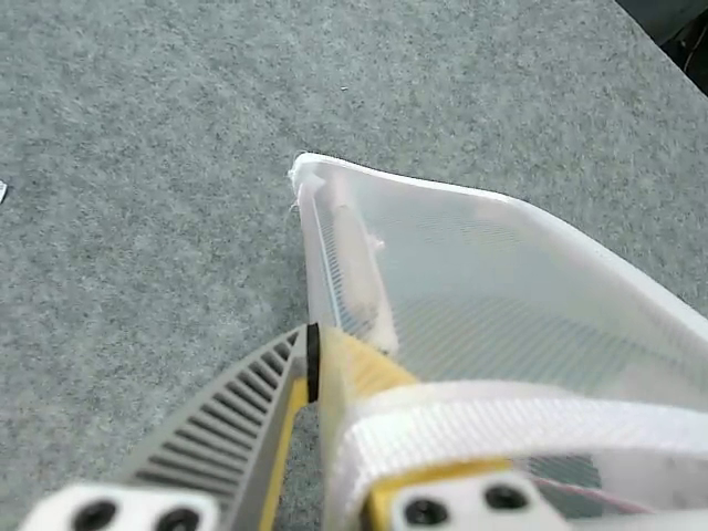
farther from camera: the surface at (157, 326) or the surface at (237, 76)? the surface at (237, 76)
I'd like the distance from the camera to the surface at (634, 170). 38.7 cm
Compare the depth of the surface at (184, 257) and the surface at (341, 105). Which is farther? the surface at (341, 105)
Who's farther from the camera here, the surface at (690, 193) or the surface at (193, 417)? the surface at (690, 193)
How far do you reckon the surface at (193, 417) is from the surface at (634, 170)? 39.9 cm
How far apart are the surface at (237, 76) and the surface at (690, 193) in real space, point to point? 35.5 cm
